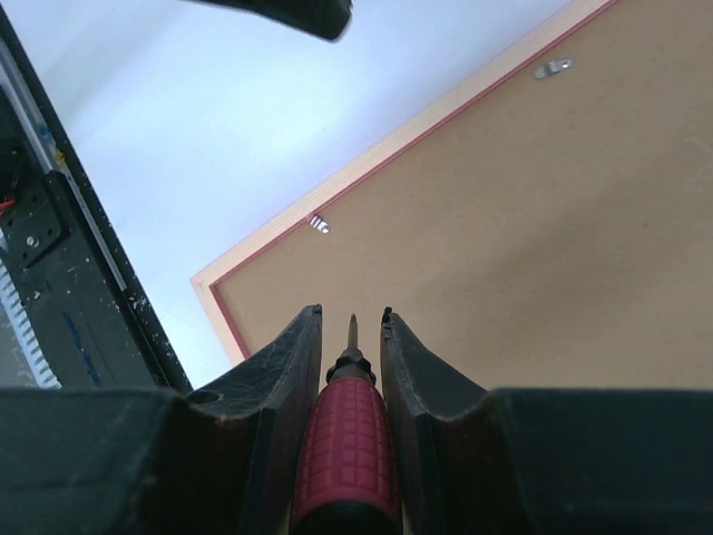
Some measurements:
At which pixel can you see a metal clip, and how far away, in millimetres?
<320, 224>, 329 mm
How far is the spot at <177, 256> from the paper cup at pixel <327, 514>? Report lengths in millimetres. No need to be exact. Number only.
not in view
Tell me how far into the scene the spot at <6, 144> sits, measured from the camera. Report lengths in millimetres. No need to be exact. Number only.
419
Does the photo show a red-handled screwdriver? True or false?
true
